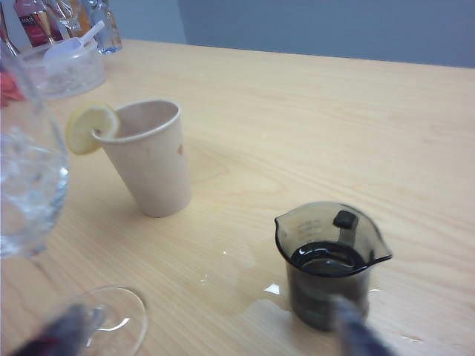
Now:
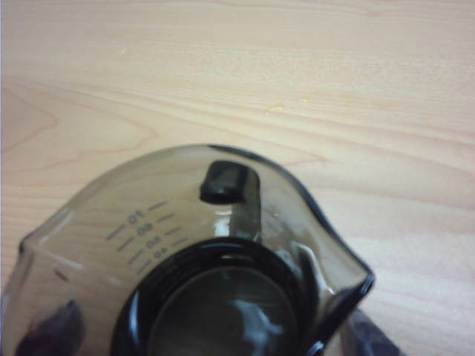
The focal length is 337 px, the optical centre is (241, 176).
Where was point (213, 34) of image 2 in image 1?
[322, 135]
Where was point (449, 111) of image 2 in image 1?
[457, 208]
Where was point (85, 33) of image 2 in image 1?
[240, 119]
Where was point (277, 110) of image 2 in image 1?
[358, 189]
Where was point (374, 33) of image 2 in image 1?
[425, 153]
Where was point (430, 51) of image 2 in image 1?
[457, 171]
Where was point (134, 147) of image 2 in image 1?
[274, 193]
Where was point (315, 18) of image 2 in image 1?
[389, 137]
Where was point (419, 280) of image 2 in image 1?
[418, 280]
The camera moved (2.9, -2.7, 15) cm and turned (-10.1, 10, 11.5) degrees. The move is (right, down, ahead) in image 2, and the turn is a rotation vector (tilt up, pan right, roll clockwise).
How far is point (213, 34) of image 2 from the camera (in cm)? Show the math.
Same point in image 1: (322, 135)
Lens distortion: small
With the camera's turn undone = (322, 135) rotated by (10.1, -10, -11.5) degrees = (248, 65)
Shift in x = 248 − 213 = 35 px
Pixels from centre = 248 − 241 = 7 px
Depth = (focal length × move right − pixels from centre × move ahead) ÷ shift = (337 × 2.9 − 7 × 15) ÷ 35 = (977.3 − 105) ÷ 35 = 872.3 ÷ 35 = 24.9 cm
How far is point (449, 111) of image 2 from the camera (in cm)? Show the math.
Same point in image 1: (457, 208)
Lens distortion: small
With the camera's turn undone = (457, 208) rotated by (10.1, -10, -11.5) degrees = (380, 114)
Shift in x = 380 − 449 = -69 px
Pixels from centre = 380 − 241 = 139 px
Depth = (focal length × move right − pixels from centre × move ahead) ÷ shift = (337 × 2.9 − 139 × 15) ÷ (-69) = (977.3 − 2085) ÷ (-69) = -1107.7 ÷ (-69) = 16.1 cm
